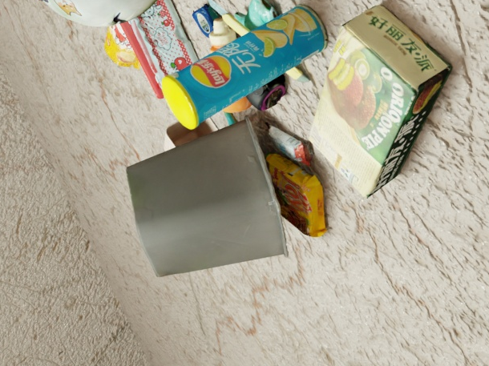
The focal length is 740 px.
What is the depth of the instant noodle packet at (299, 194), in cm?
118.7
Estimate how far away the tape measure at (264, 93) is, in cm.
108.1
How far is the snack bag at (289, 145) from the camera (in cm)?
114.2
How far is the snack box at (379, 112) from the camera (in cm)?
86.9
